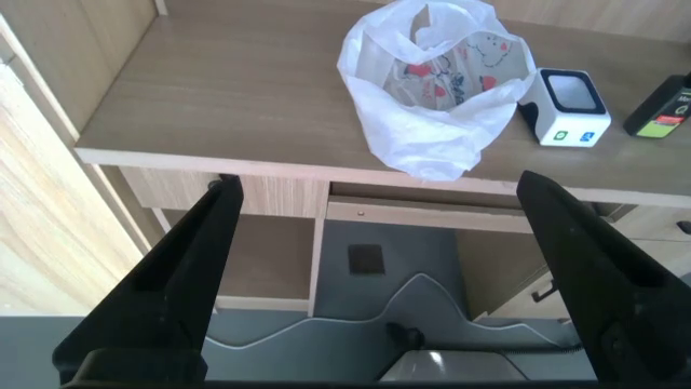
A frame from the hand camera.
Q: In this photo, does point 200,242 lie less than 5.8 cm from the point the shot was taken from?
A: No
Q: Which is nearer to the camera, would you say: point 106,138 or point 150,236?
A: Point 106,138 is nearer.
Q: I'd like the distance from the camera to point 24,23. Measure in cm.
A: Close to 35.2 cm.
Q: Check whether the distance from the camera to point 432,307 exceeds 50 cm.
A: Yes
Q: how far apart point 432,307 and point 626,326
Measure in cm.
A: Best guess: 109.0 cm.
